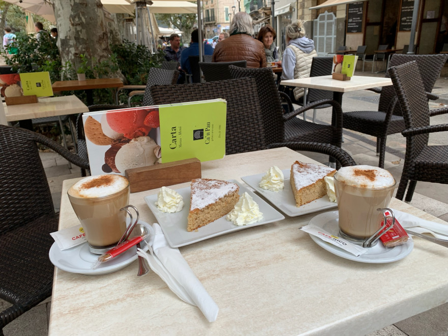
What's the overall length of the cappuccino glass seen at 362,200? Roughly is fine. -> 93 millimetres
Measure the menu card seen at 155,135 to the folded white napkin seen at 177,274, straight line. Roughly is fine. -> 301 millimetres
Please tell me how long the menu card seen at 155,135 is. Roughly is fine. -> 226 millimetres
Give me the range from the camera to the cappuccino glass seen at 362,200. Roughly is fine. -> 571 millimetres
